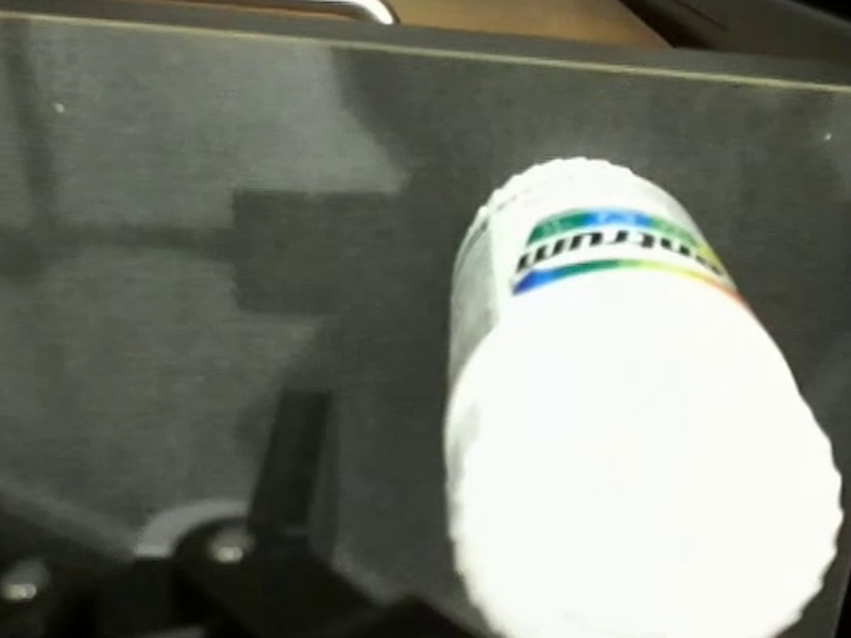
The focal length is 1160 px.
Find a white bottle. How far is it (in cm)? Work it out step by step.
Pixel: (638, 450)
Edges: (446, 431), (808, 411)
Size in the image = sqrt((808 - 446)**2 + (431 - 411)**2) = 363 px
Real size ~ 5.4 cm
Distance from the camera = focal length * real size / size in the image = 1160 * 5.4 / 363 = 17.3 cm
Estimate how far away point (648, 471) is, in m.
0.160
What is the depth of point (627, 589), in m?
0.166
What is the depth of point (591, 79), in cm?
24.2
